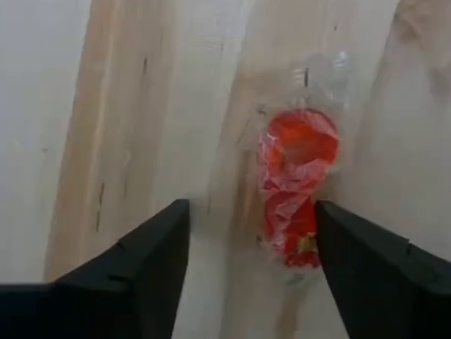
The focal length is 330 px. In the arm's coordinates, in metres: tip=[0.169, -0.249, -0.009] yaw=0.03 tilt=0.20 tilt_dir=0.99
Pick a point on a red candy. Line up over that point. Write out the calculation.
Red candy: pixel (295, 184)
Going straight down, the gripper lands at: (254, 215)
Offset right in the picture ≈ 0.012 m
Offset up in the picture ≈ 0.012 m
Picture right, in the arm's axes = (cos(yaw), sin(yaw)) = (cos(0.03), sin(0.03)) = (1.000, 0.030)
Picture up, in the arm's axes = (-sin(yaw), cos(yaw)) = (-0.030, 1.000)
Move = offset right × picture right + offset up × picture up = 0.012 × (1.000, 0.030) + 0.012 × (-0.030, 1.000) = (0.012, 0.012) m
Goal = tip + move = (0.169, -0.249) + (0.012, 0.012) = (0.181, -0.237) m
Length of the move = √(0.012² + 0.012²) = 0.017 m
Lined up before the move (within 0.02 m)? 0.017 < 0.02, so yes
